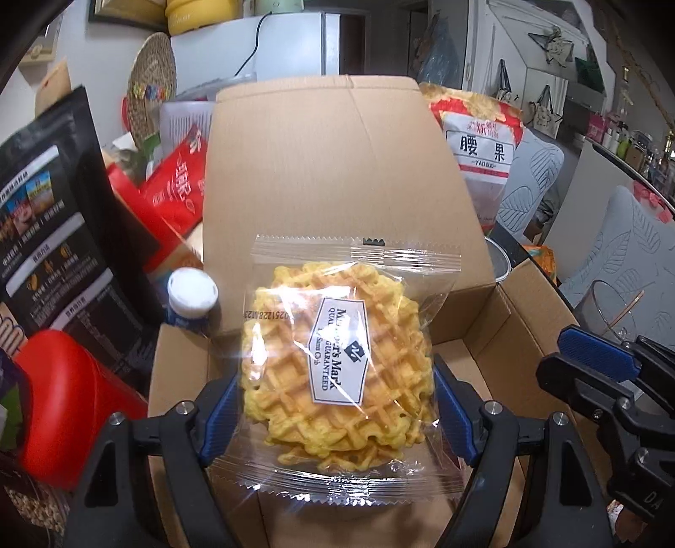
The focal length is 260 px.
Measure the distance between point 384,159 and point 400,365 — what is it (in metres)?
0.175

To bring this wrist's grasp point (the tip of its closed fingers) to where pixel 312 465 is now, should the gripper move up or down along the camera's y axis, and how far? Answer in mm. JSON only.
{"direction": "down", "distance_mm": 30}

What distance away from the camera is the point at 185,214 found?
24.2 centimetres

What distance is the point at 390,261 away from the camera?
11.8 centimetres

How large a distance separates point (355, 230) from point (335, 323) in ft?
0.351

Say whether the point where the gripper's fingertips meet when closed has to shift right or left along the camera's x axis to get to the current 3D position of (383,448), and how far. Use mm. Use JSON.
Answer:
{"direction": "right", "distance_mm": 17}

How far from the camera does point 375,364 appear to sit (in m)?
0.087

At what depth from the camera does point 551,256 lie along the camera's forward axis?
1.113m

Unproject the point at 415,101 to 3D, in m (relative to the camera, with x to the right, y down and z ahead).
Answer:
(0.087, -0.201, 0.221)

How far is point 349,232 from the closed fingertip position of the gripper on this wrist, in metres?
0.091

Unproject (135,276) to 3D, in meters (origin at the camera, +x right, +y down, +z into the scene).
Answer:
(-0.156, -0.007, 0.157)

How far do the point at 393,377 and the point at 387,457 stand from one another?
0.032m

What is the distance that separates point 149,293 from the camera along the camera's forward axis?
17.4 cm

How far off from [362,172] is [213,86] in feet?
0.951

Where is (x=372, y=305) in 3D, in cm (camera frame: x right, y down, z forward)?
(1.4, 0.8, 9.9)

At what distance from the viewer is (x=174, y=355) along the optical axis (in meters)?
0.125

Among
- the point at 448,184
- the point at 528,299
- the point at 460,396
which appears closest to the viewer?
the point at 460,396

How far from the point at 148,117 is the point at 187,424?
1.520 ft

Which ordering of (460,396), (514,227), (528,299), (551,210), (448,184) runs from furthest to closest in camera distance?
(551,210), (514,227), (448,184), (528,299), (460,396)

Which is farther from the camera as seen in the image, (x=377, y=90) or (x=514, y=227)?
(x=514, y=227)

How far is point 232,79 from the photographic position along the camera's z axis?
25.9 centimetres

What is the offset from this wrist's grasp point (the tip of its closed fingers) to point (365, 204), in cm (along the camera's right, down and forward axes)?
(2.3, -9.6, 5.9)

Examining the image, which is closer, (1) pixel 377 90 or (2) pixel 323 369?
(2) pixel 323 369

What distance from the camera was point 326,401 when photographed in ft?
0.260

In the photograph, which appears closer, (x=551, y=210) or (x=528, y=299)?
(x=528, y=299)

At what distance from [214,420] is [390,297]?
0.080 m

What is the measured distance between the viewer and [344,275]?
0.339 ft
